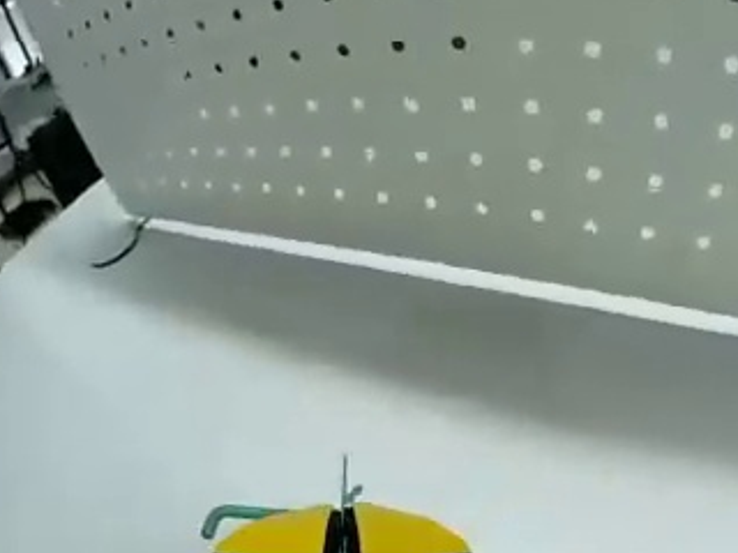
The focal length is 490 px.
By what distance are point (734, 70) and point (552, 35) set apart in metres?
0.07

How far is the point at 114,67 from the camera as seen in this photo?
0.866ft

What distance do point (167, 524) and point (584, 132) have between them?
23.9 centimetres

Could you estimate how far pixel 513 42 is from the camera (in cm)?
15.6

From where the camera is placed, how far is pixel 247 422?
219mm

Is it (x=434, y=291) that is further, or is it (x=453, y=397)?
(x=434, y=291)

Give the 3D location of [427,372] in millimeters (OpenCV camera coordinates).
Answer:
(27, 44, 219)

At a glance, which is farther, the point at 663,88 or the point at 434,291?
the point at 434,291

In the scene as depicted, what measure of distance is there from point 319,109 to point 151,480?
0.644ft

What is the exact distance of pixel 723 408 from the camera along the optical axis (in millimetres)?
162

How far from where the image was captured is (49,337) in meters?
0.31

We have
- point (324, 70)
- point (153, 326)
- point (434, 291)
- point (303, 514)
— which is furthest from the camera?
point (153, 326)

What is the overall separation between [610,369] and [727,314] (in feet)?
0.22

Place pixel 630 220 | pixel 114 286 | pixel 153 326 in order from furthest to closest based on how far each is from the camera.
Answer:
pixel 114 286, pixel 153 326, pixel 630 220

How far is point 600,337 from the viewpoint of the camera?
8.18 inches

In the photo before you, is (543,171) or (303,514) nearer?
(303,514)

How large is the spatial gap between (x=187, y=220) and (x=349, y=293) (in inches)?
6.17

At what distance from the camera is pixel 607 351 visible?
201 millimetres

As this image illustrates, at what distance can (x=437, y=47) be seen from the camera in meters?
0.17

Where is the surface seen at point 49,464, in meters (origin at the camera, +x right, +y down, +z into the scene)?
(-0.181, 0.108, 0.219)

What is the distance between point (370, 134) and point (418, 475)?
0.15 metres

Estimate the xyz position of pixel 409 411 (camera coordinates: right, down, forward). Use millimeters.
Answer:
(18, 59, 206)

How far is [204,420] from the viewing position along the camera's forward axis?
22.5 cm
